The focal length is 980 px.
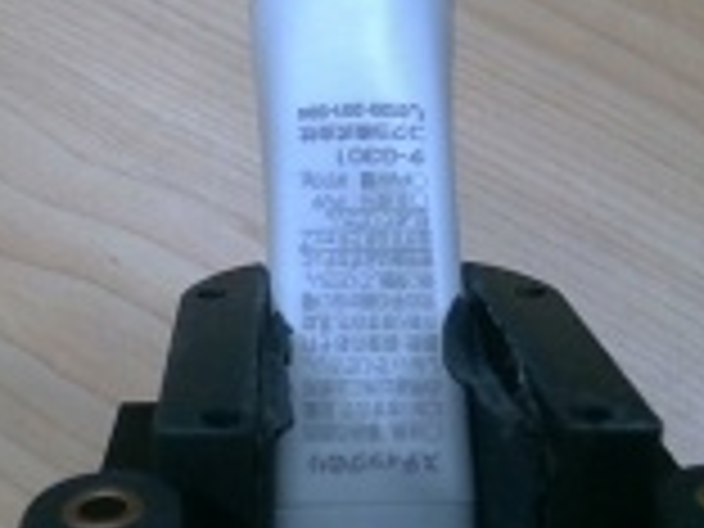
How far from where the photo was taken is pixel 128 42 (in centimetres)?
22.1

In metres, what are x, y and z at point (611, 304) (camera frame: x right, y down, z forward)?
(0.050, 0.008, 0.194)

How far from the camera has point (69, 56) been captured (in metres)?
0.22

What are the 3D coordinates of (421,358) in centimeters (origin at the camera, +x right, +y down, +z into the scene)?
(0.6, 0.9, 9.2)

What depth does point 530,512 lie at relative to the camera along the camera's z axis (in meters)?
0.08

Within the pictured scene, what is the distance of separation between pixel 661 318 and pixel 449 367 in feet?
0.37

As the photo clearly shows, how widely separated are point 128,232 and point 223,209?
0.02m

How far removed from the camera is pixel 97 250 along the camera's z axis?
7.73 inches

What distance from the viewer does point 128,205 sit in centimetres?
20.2

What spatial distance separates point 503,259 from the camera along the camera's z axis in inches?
7.81

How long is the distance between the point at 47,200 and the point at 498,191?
0.09 meters

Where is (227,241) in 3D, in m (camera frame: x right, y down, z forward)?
(-0.025, -0.005, 0.198)

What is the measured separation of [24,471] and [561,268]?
11.0cm

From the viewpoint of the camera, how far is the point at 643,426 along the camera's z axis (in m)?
0.07

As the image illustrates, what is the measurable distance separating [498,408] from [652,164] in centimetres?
13.8

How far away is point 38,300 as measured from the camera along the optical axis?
0.626ft

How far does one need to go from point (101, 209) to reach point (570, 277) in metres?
0.10

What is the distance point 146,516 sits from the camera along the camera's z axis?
6.8 centimetres
